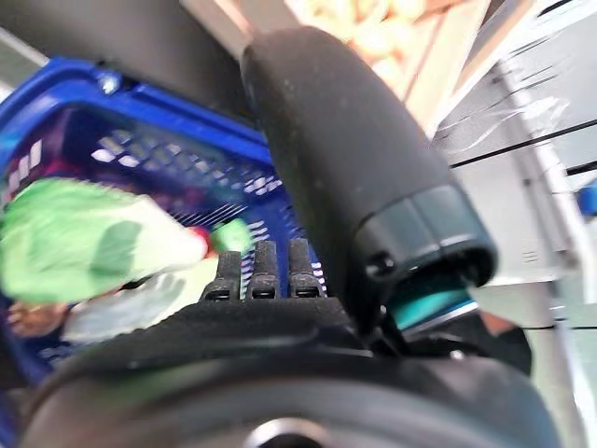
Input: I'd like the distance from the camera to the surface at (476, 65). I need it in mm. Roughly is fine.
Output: Around 395 millimetres.
